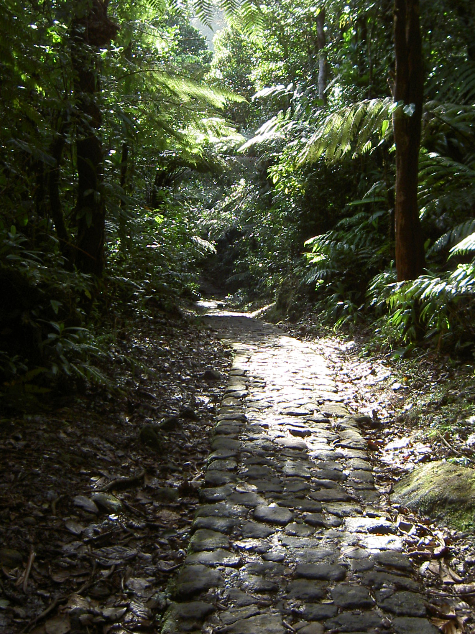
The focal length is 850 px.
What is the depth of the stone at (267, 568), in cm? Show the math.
Opposite edges: (246, 567), (284, 570)
Real span ≈ 16.3 cm
Span in pixels = √((284 - 246)² + (570 - 567)²) = 38 px
Distance from the camera = focal length × real span / span in pixels = 850 × 16.3 / 38 = 364.6 cm
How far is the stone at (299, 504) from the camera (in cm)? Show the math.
Opposite edges: (277, 503), (321, 506)
Real span ≈ 23.0 cm
Span in pixels = √((321 - 277)² + (506 - 503)²) = 44 px
Distance from the camera = focal length × real span / span in pixels = 850 × 23.0 / 44 = 444.3 cm
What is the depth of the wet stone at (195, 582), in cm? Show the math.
Opposite edges: (173, 595), (220, 574)
Real span ≈ 21.5 cm
Span in pixels = √((220 - 173)² + (595 - 574)²) = 51 px
Distance from the camera = focal length × real span / span in pixels = 850 × 21.5 / 51 = 358.3 cm
